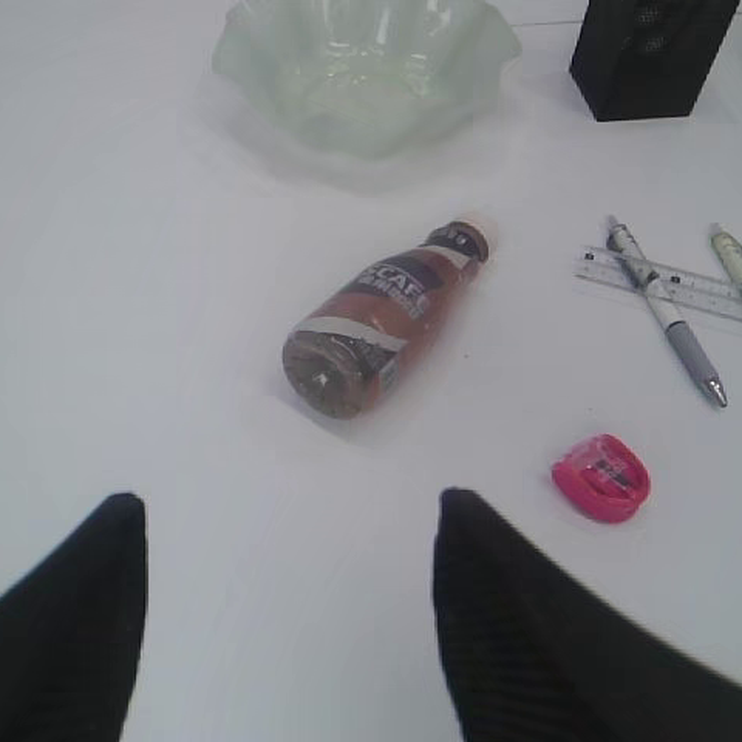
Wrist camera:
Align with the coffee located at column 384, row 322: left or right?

Right.

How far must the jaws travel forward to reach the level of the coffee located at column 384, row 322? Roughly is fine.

Approximately 26cm.

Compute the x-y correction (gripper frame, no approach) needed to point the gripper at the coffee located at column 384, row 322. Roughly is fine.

Right 5cm / down 5cm.

